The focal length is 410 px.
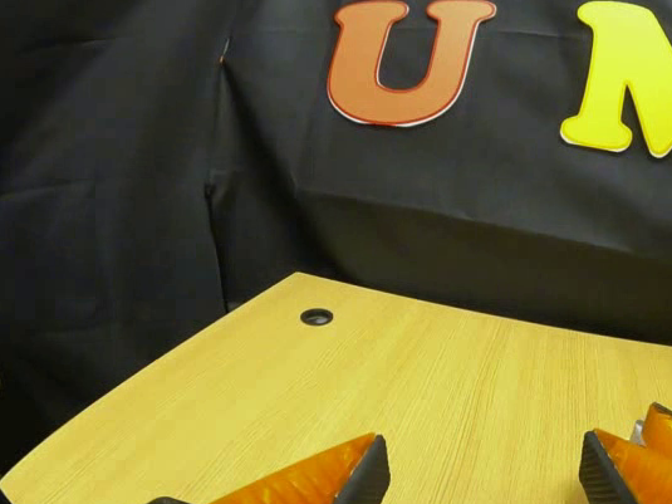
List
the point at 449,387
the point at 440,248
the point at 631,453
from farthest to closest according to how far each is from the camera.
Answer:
the point at 440,248 → the point at 449,387 → the point at 631,453

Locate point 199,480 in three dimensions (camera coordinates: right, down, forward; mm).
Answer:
(-152, 224, 305)

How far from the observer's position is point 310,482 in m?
0.109

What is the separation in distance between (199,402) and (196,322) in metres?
0.420

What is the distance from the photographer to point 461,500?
0.904 ft

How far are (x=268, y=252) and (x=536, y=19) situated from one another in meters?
0.668

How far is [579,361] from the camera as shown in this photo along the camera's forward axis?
0.463 meters

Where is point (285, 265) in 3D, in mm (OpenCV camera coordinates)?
(-103, 30, 809)

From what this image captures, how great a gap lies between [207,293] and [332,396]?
47.8 centimetres

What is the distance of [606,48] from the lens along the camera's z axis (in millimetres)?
422

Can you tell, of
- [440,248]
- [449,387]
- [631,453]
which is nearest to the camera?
[631,453]

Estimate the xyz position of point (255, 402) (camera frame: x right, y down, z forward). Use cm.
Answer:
(-10.3, 18.3, 42.1)

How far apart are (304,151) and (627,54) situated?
558 millimetres

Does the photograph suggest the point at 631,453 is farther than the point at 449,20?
No

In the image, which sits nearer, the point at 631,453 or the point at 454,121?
the point at 631,453

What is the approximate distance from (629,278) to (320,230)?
0.547m

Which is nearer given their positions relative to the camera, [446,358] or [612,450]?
[612,450]

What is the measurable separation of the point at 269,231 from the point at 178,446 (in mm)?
511

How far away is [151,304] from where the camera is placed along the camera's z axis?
72.6 cm

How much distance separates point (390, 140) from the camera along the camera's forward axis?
0.641 metres

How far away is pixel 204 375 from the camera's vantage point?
0.465 m

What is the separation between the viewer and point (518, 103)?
1.720 feet

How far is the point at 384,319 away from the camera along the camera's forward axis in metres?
0.607
